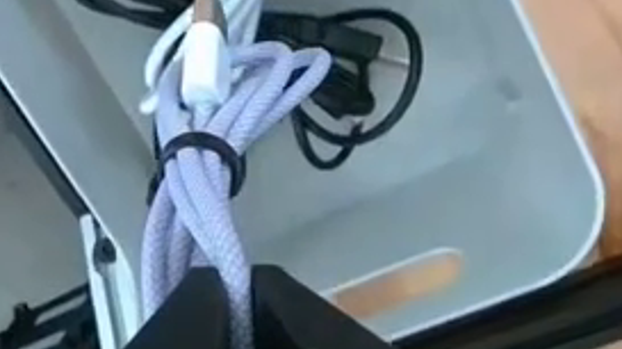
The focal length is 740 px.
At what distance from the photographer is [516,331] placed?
0.290 m

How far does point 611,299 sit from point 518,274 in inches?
3.52

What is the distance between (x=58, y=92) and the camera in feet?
0.775

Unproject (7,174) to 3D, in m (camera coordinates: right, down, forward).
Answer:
(-0.466, 0.000, 1.081)

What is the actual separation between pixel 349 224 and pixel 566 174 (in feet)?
0.270

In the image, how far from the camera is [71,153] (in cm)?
22.7

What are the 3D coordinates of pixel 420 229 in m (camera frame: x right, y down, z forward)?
(0.033, 0.017, 0.247)

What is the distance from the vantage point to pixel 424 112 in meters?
0.273

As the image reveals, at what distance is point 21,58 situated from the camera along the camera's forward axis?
0.734ft

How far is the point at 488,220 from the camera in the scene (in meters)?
0.235

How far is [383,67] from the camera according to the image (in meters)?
0.263

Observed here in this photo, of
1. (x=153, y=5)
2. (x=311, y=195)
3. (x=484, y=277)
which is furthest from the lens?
(x=311, y=195)

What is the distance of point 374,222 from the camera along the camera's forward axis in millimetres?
264

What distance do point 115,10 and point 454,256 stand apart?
12.9 centimetres

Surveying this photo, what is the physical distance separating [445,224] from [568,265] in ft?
0.159

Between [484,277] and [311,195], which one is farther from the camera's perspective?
[311,195]
